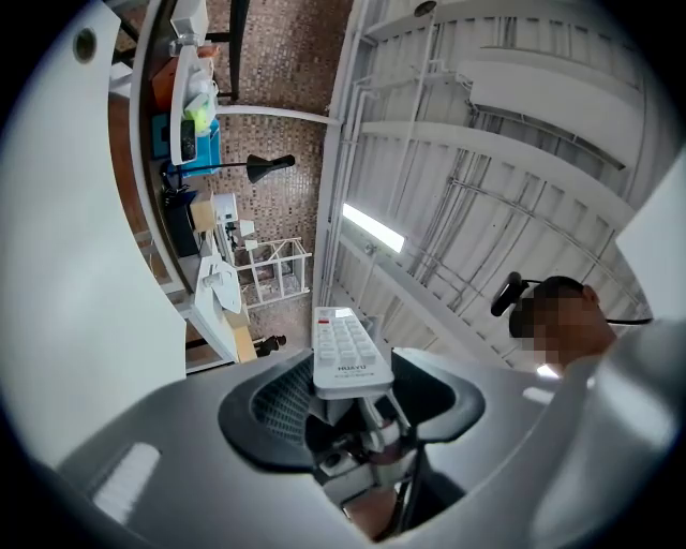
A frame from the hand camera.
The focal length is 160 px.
In this picture, how far from the camera is pixel [299, 206]? I need it in meters. No need to be exact.

2.7 metres

what depth is pixel [409, 133] at
I need it in meters. No need to be exact.

1.3 metres

How far does the camera sit from pixel [457, 301]? I need it in meters. No need to be exact.

1.7 metres

